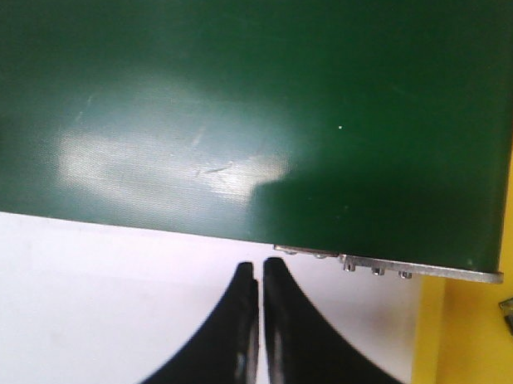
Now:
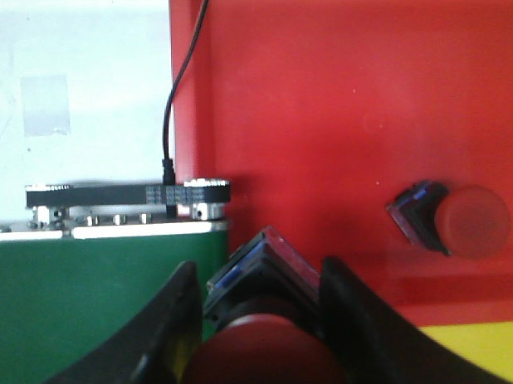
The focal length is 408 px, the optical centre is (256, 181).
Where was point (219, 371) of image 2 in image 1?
moved
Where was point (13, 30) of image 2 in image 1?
out of view
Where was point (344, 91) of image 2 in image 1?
out of view
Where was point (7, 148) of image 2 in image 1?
out of view
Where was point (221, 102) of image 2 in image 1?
out of view
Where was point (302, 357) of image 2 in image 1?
moved
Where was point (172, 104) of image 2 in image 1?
out of view
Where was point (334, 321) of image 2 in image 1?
on the gripper
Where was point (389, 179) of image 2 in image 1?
out of view
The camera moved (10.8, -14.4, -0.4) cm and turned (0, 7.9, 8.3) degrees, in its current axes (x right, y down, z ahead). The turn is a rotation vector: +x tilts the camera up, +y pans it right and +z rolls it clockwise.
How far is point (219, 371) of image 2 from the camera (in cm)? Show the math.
Match in image 1: it moved, so can't triangulate
Estimated depth ≈ 7.9 cm
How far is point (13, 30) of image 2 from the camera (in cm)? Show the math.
Match in image 1: out of view, so can't triangulate
Estimated depth ≈ 27.7 cm
